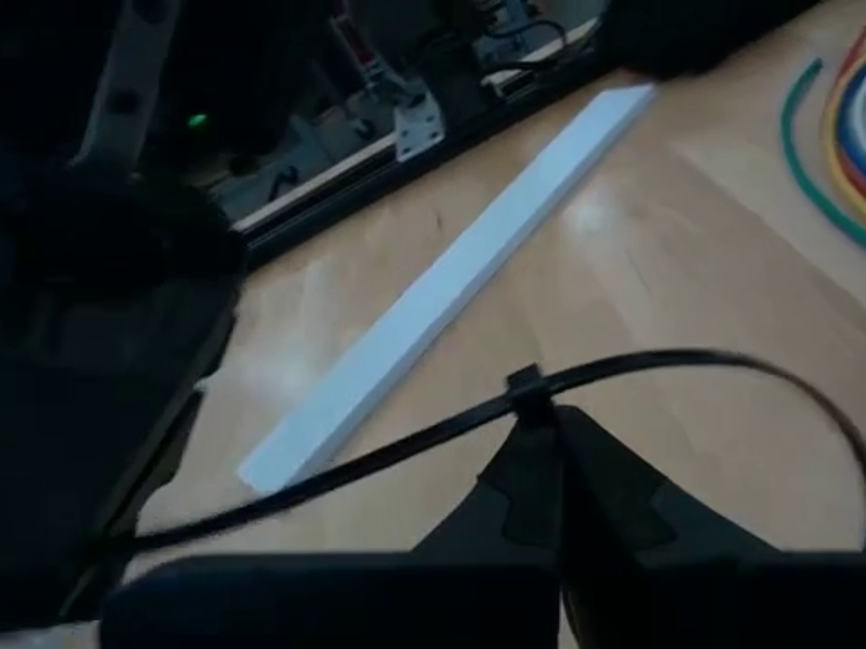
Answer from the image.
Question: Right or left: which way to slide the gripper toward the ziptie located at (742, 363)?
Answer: right

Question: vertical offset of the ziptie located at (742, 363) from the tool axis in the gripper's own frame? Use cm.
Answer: 3.9 centimeters down

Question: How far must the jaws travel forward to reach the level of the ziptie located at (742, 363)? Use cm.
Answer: 12.3 centimeters

